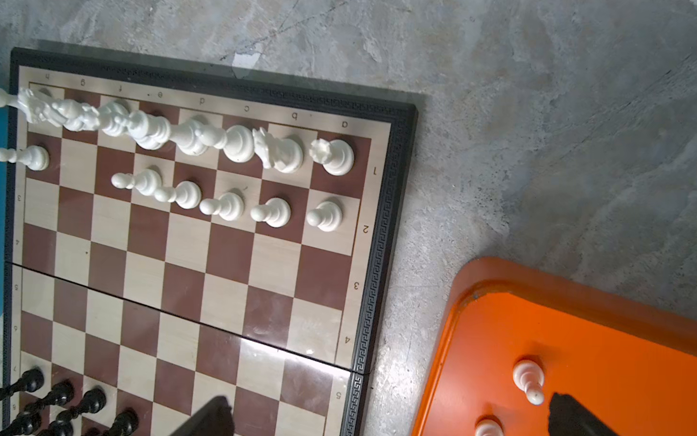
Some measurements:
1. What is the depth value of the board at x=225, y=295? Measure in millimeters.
213mm.
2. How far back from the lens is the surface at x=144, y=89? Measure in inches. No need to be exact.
9in.
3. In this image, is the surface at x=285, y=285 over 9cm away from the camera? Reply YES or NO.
YES.
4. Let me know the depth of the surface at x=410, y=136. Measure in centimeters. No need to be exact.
18cm.
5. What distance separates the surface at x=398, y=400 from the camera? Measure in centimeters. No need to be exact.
19cm.
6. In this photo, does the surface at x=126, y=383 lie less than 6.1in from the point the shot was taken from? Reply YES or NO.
NO.
